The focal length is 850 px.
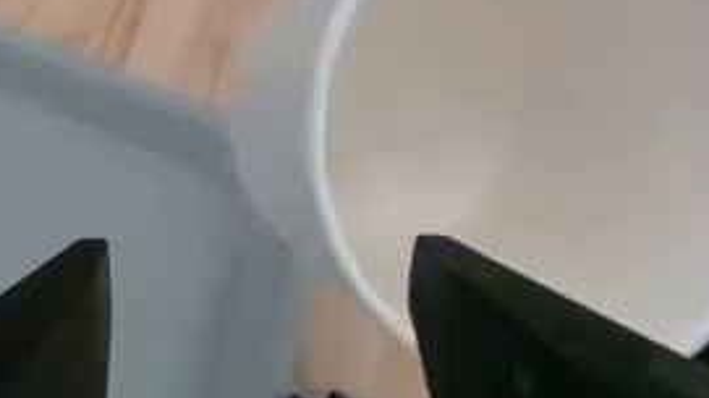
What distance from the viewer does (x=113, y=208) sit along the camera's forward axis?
34.6cm

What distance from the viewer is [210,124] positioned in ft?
1.204

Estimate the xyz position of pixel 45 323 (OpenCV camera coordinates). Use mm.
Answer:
(-29, 12, 76)

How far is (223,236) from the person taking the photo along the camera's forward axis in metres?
0.364

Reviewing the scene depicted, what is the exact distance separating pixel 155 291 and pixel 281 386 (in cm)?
6.2

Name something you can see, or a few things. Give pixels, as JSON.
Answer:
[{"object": "mug", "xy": [555, 98]}]

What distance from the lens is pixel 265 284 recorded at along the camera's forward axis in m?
0.359

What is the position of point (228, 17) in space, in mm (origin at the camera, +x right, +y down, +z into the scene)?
(-64, -93, 423)

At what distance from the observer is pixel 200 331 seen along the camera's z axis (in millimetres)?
342

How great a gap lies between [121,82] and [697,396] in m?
0.313

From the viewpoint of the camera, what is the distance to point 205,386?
0.334 m

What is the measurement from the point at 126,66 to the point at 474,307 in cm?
32.0

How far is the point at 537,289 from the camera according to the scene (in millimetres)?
95

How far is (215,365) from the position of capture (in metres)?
0.339
